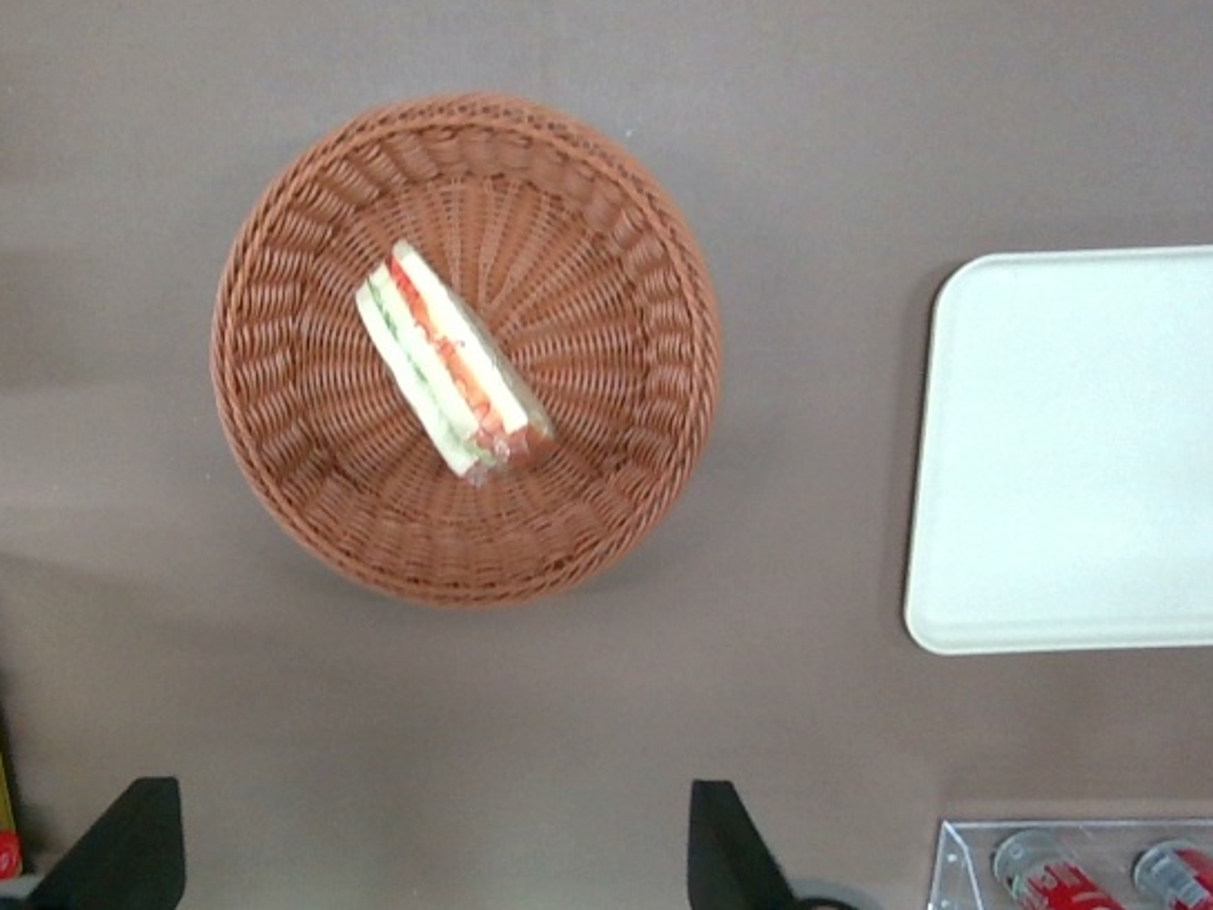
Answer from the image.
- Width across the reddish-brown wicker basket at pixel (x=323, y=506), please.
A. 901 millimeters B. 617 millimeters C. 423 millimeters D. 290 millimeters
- D. 290 millimeters
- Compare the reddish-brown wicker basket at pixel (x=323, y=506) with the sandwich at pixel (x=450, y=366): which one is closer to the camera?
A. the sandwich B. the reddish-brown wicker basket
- A. the sandwich
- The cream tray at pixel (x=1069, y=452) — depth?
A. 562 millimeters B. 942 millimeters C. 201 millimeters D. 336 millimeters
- A. 562 millimeters
